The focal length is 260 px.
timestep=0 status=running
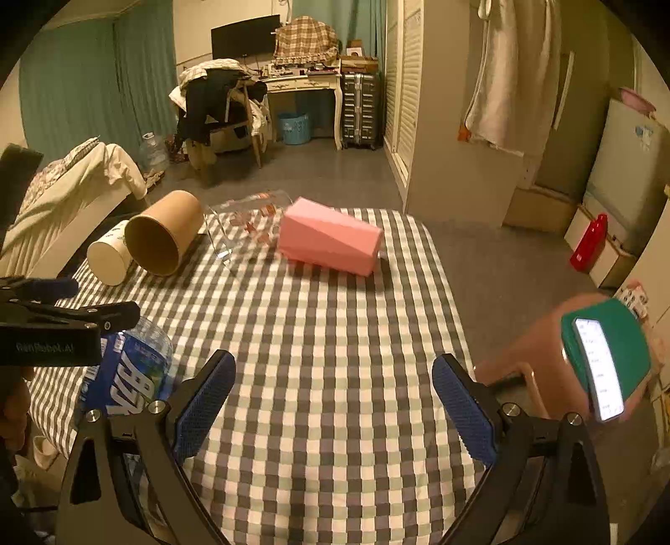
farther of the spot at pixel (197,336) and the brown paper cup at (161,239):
The brown paper cup at (161,239)
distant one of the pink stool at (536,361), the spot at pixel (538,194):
The spot at pixel (538,194)
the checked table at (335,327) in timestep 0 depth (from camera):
0.228m
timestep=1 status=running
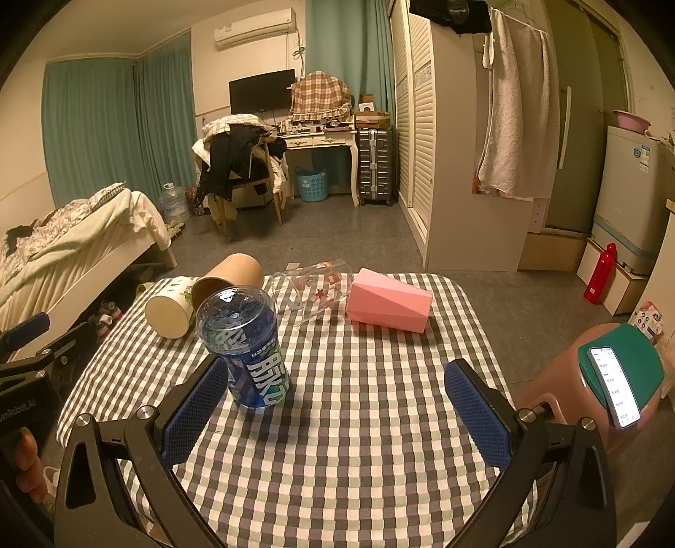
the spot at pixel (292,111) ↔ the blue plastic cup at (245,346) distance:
2.607m
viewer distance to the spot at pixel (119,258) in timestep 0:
0.243m
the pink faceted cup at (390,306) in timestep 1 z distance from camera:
0.292m
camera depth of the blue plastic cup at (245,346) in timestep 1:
0.189m
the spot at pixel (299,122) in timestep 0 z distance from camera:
2.094m
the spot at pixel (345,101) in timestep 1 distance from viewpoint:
2.080m
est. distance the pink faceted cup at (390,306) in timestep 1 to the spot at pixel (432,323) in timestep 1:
0.075m
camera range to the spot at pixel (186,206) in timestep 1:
2.438m
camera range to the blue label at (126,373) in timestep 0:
0.129m
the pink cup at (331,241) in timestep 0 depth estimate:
0.244m
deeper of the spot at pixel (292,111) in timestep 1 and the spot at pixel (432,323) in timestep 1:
The spot at pixel (292,111) in timestep 1
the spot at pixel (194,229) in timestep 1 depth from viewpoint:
2.206m
